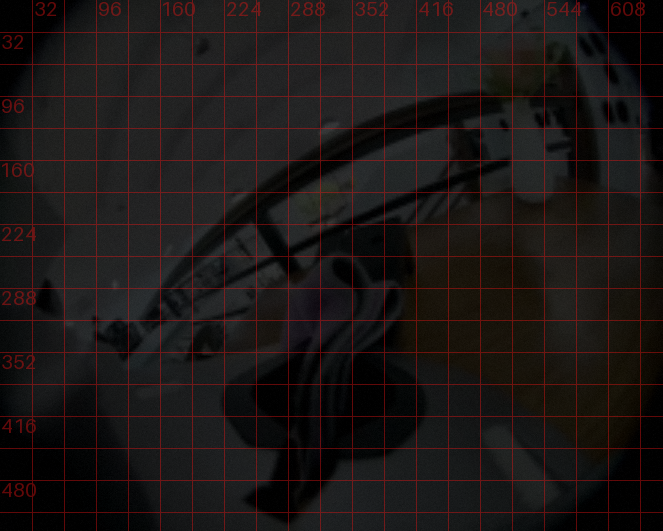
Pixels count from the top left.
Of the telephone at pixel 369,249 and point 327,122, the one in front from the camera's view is the telephone at pixel 369,249.
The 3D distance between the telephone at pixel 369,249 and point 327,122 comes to 4.33 metres.
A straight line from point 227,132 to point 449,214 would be 5.30 metres long.
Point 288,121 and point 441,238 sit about 5.56 metres from each other.
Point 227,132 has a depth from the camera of 3.03 metres.
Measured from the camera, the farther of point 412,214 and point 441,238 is point 412,214.
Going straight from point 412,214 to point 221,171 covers 5.86 metres.
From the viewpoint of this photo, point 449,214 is 0.36 metres away.
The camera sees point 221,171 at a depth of 4.24 metres.
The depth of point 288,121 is 3.66 metres.
